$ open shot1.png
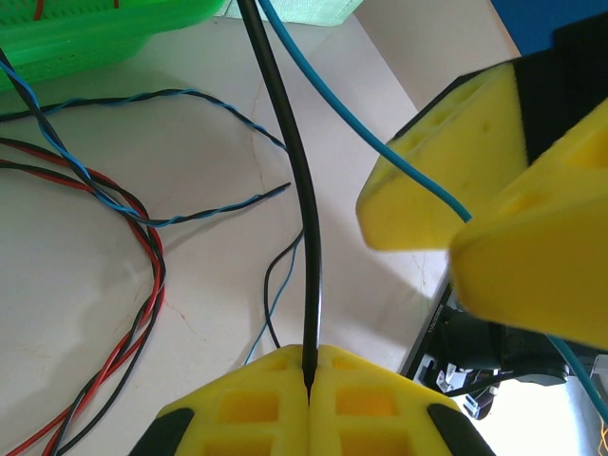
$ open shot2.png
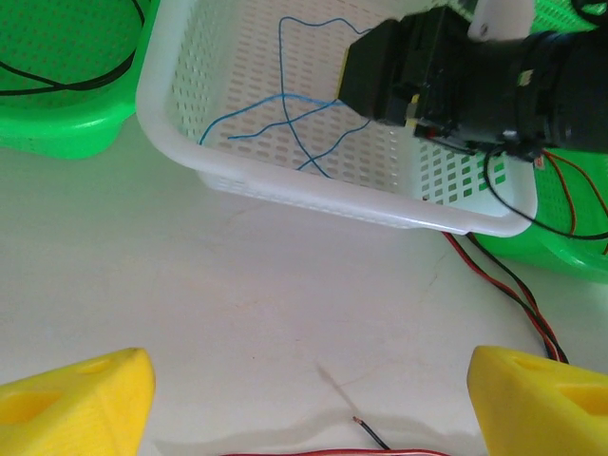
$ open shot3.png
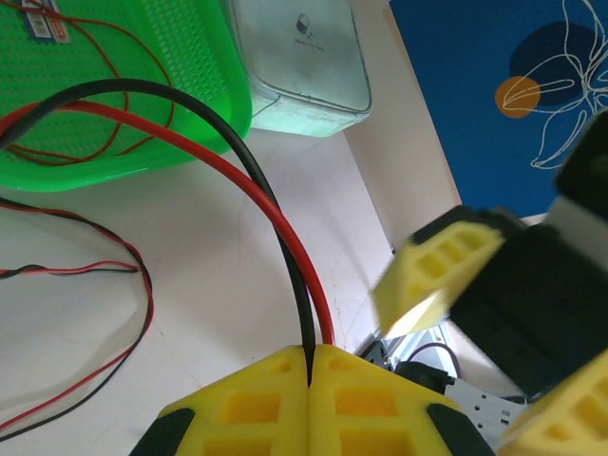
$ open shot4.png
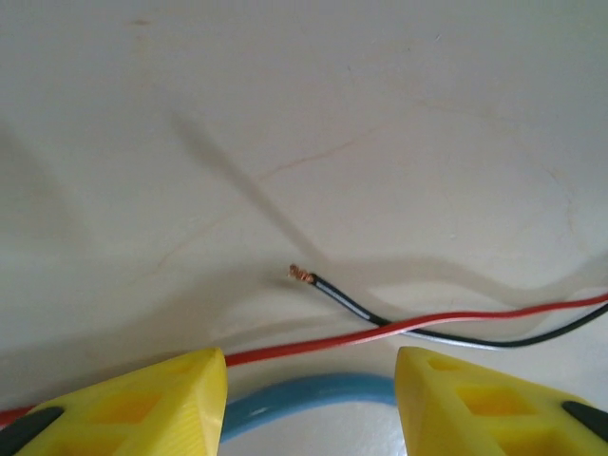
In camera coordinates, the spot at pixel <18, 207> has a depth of 79 millimetres.
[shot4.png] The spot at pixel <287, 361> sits 115 millimetres from the camera.
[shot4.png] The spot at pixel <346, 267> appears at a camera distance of 116 millimetres.
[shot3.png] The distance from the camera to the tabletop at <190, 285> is 412 millimetres.
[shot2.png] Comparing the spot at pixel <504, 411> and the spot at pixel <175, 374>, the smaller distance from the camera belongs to the spot at pixel <504, 411>.
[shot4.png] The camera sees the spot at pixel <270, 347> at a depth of 111 millimetres.
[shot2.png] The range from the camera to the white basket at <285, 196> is 202 millimetres.
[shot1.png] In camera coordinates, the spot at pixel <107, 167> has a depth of 259 millimetres.
